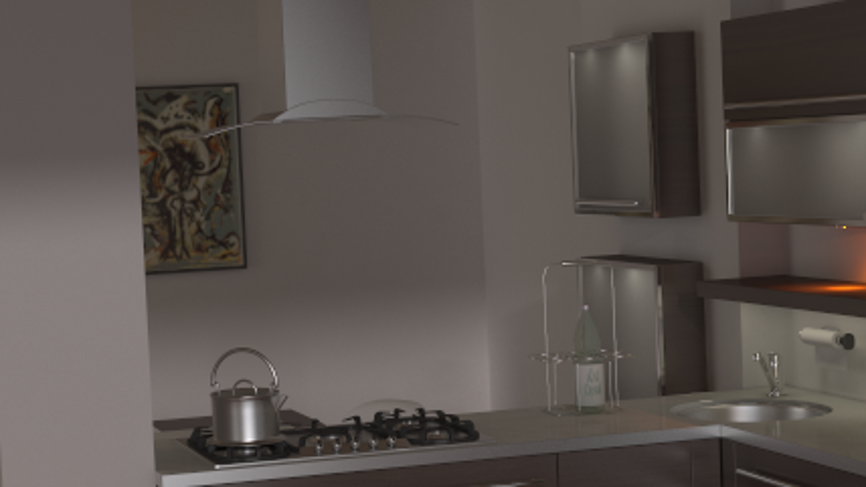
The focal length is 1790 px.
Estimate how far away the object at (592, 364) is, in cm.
530.7
